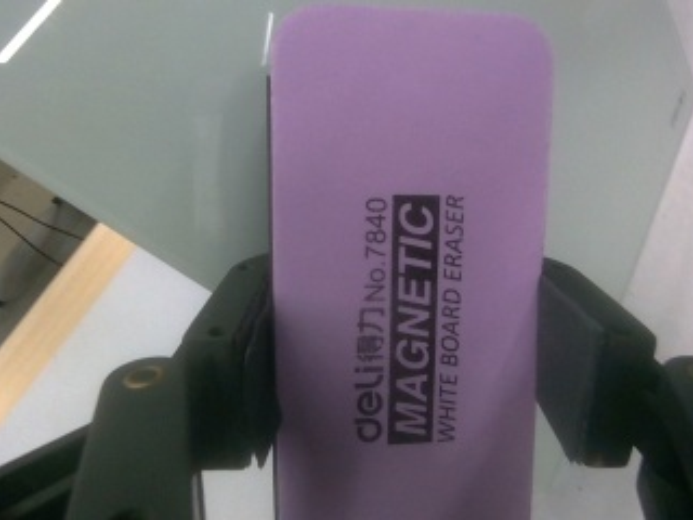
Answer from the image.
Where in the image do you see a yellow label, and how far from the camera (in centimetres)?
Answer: I can't answer that: there isn't a yellow label in the photo.
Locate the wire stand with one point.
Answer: This photo doesn't show any wire stand.
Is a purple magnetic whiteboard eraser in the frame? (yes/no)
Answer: Yes
